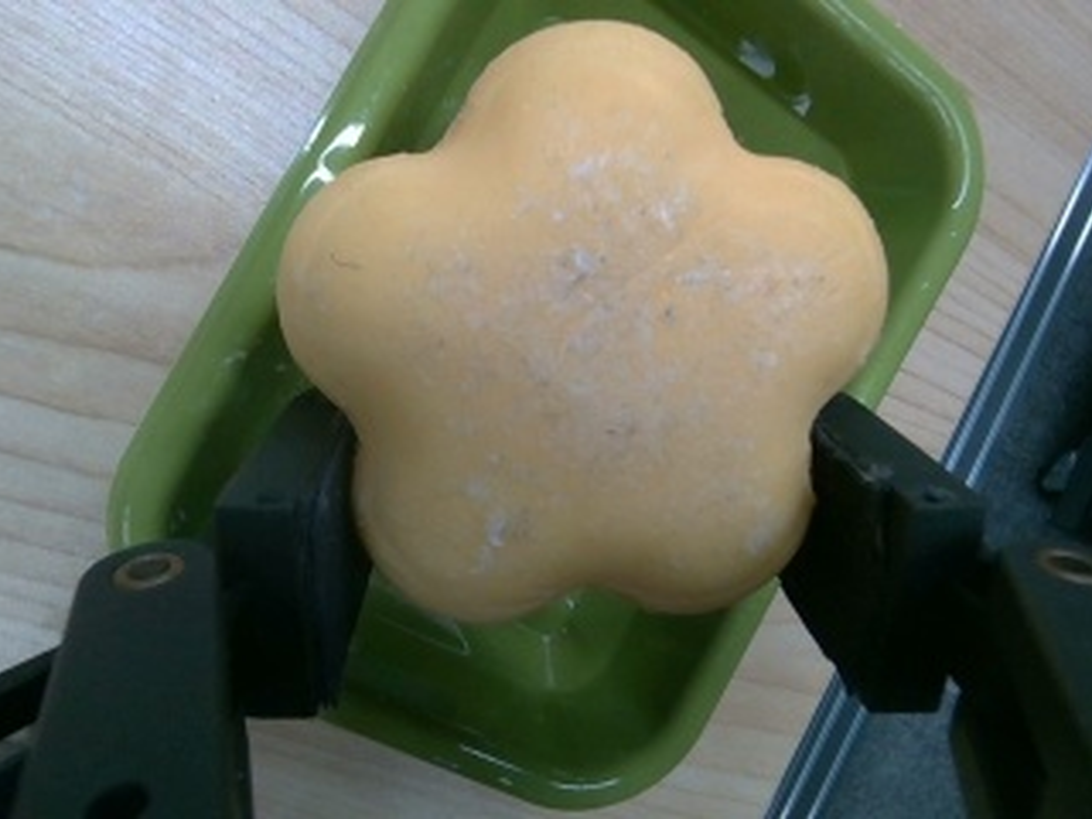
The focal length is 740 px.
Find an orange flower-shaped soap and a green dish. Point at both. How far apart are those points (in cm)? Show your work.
Orange flower-shaped soap: at (581, 288), depth: about 6.8 cm
Green dish: at (557, 704), depth: about 12.5 cm
Offset in the image plane: about 6.1 cm
Depth offset = 12.5 - 6.8 = 5.7 cm
Distance = sqrt(offset in the image plane^2 + depth offset^2) = sqrt(6.1^2 + 5.7^2) = 8.3 cm
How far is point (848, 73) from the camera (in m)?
0.114
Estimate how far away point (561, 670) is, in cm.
13.3
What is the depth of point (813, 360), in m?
0.074
